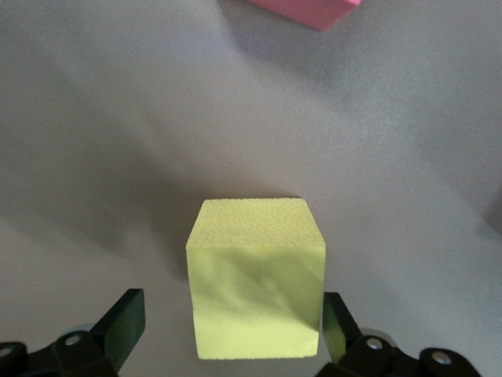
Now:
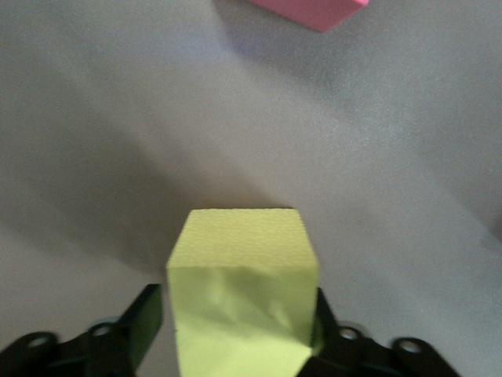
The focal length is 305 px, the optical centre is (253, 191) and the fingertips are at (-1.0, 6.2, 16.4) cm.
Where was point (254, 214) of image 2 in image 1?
[263, 203]
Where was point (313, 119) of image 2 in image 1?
[313, 113]
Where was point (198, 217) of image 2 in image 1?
[210, 206]
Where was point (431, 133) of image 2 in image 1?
[426, 125]
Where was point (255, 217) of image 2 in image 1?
[264, 205]
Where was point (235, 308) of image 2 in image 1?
[248, 288]
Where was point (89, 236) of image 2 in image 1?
[93, 228]
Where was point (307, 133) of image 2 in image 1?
[308, 127]
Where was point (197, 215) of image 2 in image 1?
[210, 204]
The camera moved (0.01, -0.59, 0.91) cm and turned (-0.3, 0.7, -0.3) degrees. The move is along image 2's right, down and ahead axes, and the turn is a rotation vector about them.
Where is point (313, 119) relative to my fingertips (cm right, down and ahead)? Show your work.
In image 1: (313, 113)
Lens distortion: small
With the camera's turn undone = (313, 113) rotated by (0.3, -0.7, 0.3) degrees = (310, 112)
Parallax in y = 112 - 119 = -7 px, too small to triangulate
Depth by eye ≈ 15.6 cm
Right of the camera = (x - centre x) * depth / focal length = (313 - 253) * 15.6 / 305 = 3.1 cm
Down from the camera = (y - centre y) * depth / focal length = (119 - 191) * 15.6 / 305 = -3.7 cm
From the fingertips = (right, down, depth) - fingertips = (3.1, -3.7, 15.6) - (-1.0, 6.2, 16.4) = (4.1, -9.9, -0.8) cm
Between the fingers? no
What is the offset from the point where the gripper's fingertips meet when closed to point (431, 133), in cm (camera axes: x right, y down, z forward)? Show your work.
In image 1: (426, 125)
Lens distortion: small
With the camera's turn undone = (426, 125) rotated by (0.3, -0.7, 0.3) degrees = (422, 125)
Parallax in x = 422 - 431 = -9 px, too small to triangulate
Depth by eye ≈ 16.0 cm
Right of the camera ≈ 9.5 cm
Down from the camera ≈ -3.1 cm
From the fingertips = (right, down, depth) - fingertips = (9.5, -3.1, 16.0) - (-1.0, 6.2, 16.4) = (10.5, -9.3, -0.4) cm
Between the fingers? no
